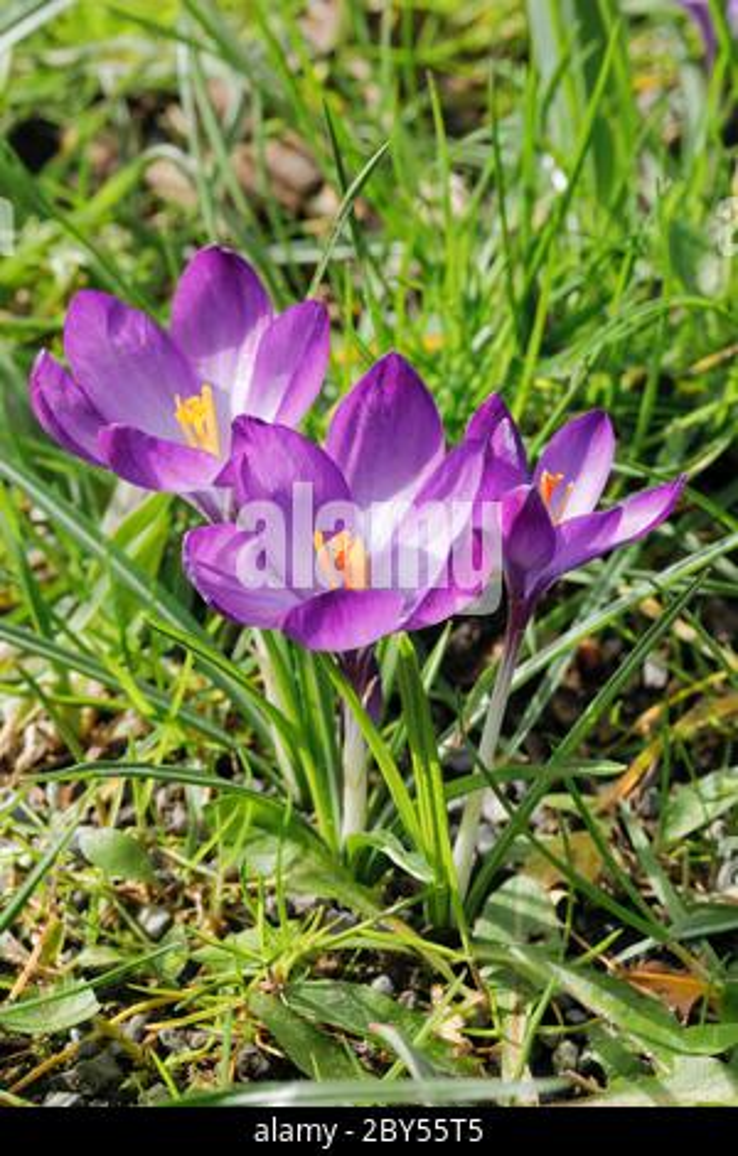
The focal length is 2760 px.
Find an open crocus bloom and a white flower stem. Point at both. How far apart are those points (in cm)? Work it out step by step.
Open crocus bloom: at (348, 522), depth ≈ 47.2 cm
White flower stem: at (485, 758), depth ≈ 48.3 cm
Offset in the image plane ≈ 4.8 cm
Depth offset = 48.3 - 47.2 = 1.1 cm
Distance = √(offset in the image plane² + depth offset²) = √(4.8² + 1.1²) = 4.9 cm
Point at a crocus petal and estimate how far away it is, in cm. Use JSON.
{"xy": [439, 530], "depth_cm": 46.8}
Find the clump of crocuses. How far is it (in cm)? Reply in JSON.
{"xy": [333, 495], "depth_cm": 46.7}
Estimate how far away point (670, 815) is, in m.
0.527
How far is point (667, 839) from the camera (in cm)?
52.6
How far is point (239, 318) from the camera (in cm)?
50.5
